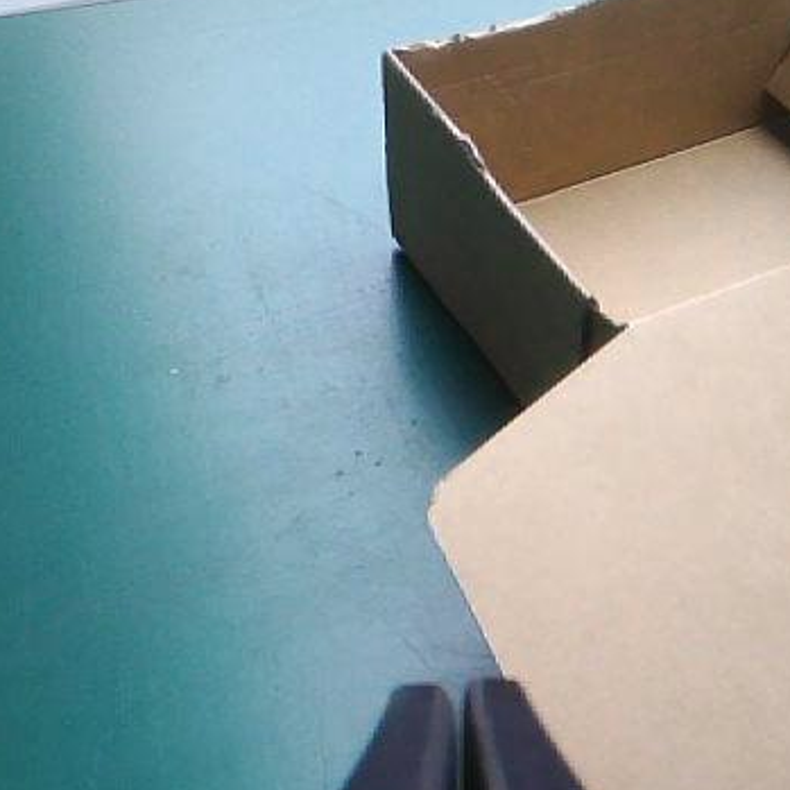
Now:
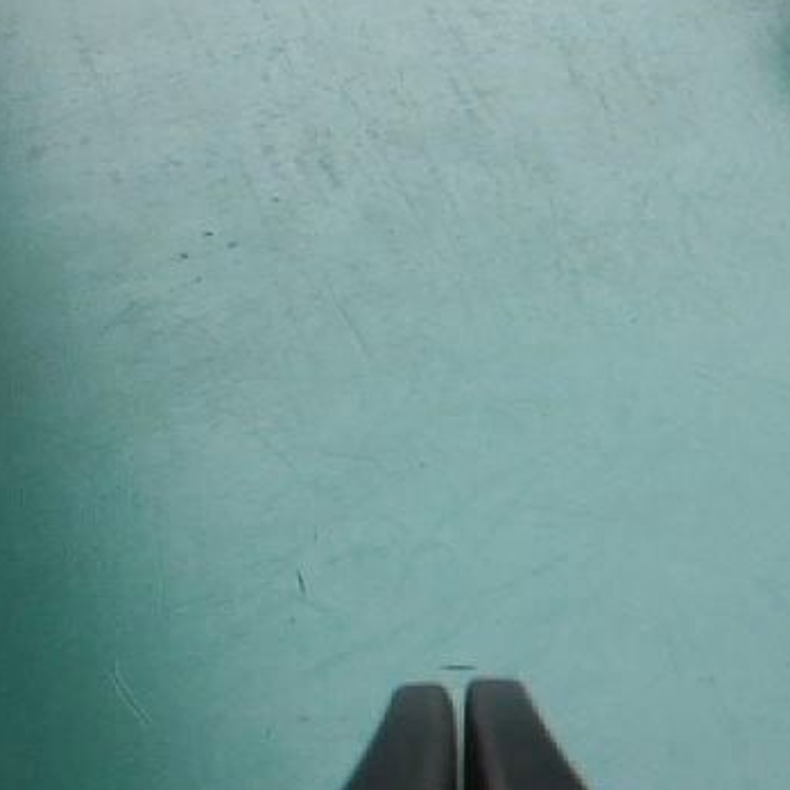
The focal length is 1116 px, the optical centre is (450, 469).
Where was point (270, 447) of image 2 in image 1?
[409, 646]
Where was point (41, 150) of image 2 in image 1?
[226, 378]
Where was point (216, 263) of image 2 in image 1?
[365, 480]
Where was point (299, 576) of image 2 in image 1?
hidden
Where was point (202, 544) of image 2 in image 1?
[355, 731]
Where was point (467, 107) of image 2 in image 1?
hidden
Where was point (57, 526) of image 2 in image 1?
[241, 711]
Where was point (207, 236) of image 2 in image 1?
[358, 455]
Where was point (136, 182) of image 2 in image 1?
[301, 406]
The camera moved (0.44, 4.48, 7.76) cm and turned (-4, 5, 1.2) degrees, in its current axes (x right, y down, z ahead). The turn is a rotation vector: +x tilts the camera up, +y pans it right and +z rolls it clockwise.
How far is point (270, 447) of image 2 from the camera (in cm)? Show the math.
Same point in image 1: (409, 646)
Lens distortion: small
With the camera's turn undone = (409, 646) rotated by (4, -5, -1.2) degrees = (315, 570)
Disparity in y = 570 - 447 = 123 px
Pixels from centre = 570 - 469 = 101 px
Depth = (focal length * move down - pixels from centre * move ahead) / disparity = (1116 * 4.48 - 101 * 7.76) / 123 = (4999.68 - 783.76) / 123 = 4215.92 / 123 = 34.3 cm
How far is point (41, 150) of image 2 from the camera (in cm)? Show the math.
Same point in image 1: (226, 378)
Lens distortion: small
With the camera's turn undone = (226, 378) rotated by (4, -5, -1.2) degrees = (118, 302)
Disparity in y = 302 - 150 = 152 px
Pixels from centre = 302 - 469 = -167 px
Depth = (focal length * move down - pixels from centre * move ahead) / disparity = (1116 * 4.48 - (-167) * 7.76) / 152 = (4999.68 - (-1295.92)) / 152 = 6295.6 / 152 = 41.4 cm
